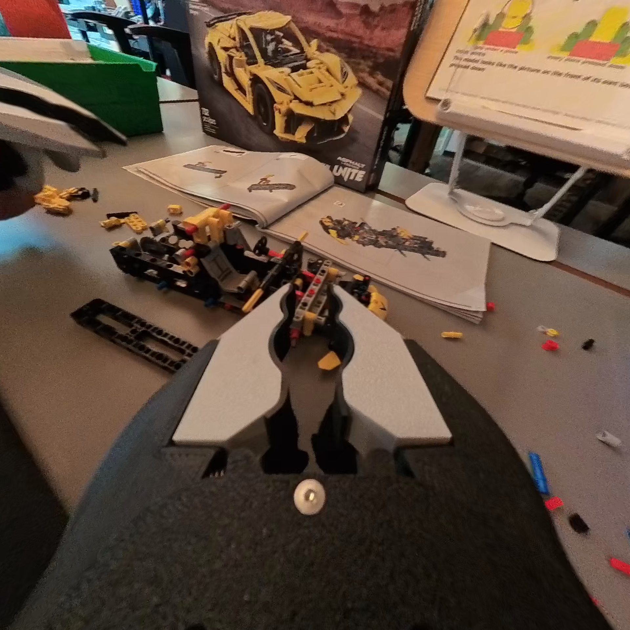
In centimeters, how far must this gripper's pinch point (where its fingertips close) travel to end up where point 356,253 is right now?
18.0

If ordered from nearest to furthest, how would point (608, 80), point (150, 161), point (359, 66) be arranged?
point (608, 80), point (359, 66), point (150, 161)

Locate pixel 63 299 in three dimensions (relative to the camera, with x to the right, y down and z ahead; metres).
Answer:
(-0.209, -0.013, 0.219)

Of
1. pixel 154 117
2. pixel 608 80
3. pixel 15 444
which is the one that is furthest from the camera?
pixel 154 117

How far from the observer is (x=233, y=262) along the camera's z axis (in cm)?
24.0

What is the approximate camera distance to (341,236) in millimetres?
336

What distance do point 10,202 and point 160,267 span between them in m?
0.15

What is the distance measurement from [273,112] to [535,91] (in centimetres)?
36.6

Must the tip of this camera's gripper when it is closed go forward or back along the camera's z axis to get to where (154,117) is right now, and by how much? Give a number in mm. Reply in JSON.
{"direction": "forward", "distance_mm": 350}

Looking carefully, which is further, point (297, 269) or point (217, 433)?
point (297, 269)

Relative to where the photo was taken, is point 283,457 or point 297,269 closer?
point 283,457

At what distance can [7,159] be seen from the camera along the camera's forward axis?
0.646 ft

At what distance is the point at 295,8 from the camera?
0.36 meters

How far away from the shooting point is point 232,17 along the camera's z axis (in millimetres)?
403

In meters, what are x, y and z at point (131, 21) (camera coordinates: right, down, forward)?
(-0.794, -1.265, 1.141)

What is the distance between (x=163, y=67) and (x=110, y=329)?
306.7 cm

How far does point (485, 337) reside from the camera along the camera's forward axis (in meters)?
0.25

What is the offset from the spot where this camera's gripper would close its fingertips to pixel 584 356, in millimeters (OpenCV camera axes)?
(254, 54, 97)

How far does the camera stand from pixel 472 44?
309mm

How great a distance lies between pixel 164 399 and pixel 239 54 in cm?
57.4

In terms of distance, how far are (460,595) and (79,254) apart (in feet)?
1.15

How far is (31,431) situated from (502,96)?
1.692 feet

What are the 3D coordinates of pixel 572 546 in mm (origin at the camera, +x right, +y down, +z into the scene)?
(143, 128, 147)

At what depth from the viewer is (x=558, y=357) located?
0.800 feet

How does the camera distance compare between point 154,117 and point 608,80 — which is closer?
point 608,80

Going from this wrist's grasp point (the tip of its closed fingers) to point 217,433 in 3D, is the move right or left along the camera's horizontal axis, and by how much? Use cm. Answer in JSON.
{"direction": "left", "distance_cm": 2.3}

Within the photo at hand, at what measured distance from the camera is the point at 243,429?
6.5 cm
